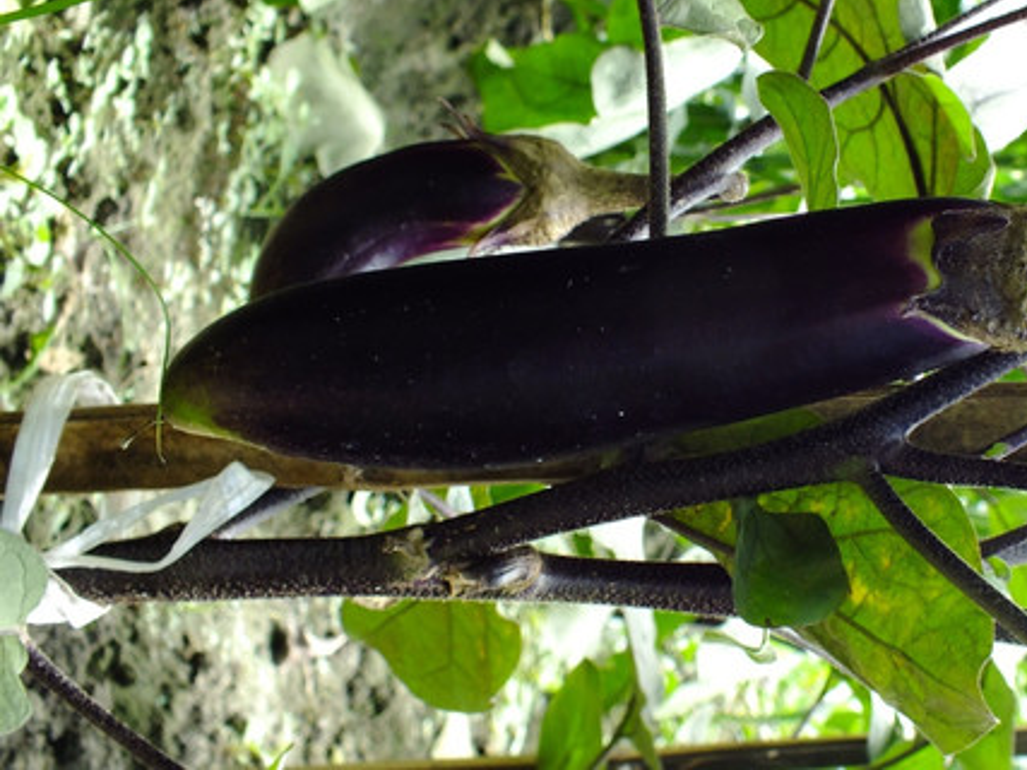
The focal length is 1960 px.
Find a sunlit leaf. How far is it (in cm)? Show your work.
Location: (895, 607)
Edges: (806, 489), (989, 730)
Apparent size = sqrt((989 - 806)^2 + (730 - 489)^2) = 303 px
Physical size: about 8.1 cm
Depth = focal length * physical size / apparent size = 1960 * 8.1 / 303 = 52.4 cm
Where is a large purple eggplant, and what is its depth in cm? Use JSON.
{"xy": [662, 326], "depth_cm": 46.7}
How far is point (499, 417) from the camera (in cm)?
47.2
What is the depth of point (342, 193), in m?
0.58
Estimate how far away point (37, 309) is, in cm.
71.1
